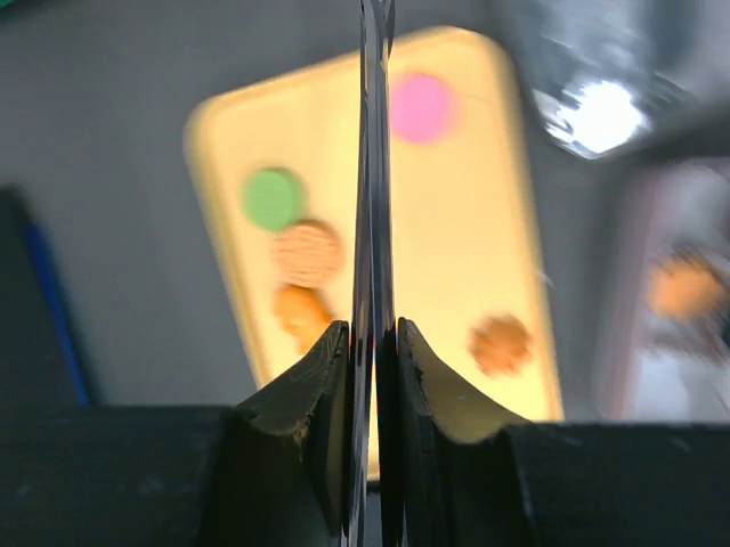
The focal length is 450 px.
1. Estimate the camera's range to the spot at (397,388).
about 10.9 centimetres
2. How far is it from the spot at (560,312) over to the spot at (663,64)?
about 16.9 centimetres
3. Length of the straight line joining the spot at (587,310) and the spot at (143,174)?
about 34.7 centimetres
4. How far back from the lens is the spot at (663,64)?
about 27.2 centimetres
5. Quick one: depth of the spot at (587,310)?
about 31.1 centimetres
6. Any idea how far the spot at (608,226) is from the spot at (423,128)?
about 14.0 centimetres
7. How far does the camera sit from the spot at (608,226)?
about 29.7 centimetres
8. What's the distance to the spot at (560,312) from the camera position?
about 31.4 centimetres
